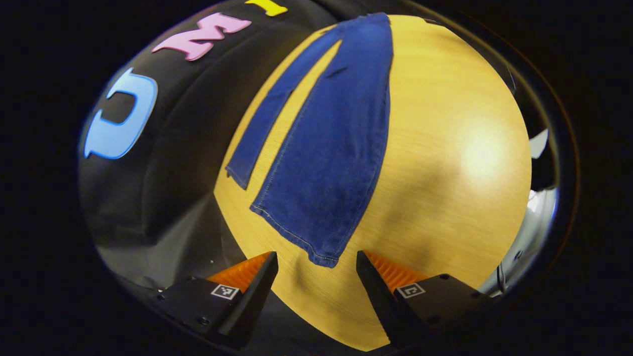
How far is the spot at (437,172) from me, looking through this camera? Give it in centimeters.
I'd say 11.9 cm.
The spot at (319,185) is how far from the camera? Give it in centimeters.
It's 20.5 cm away.
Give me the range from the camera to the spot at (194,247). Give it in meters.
The depth is 0.428 m.
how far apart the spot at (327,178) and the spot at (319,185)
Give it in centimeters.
~1.6 cm
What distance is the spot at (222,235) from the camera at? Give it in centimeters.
53.8 cm.
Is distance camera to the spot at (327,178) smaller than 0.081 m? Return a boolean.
False
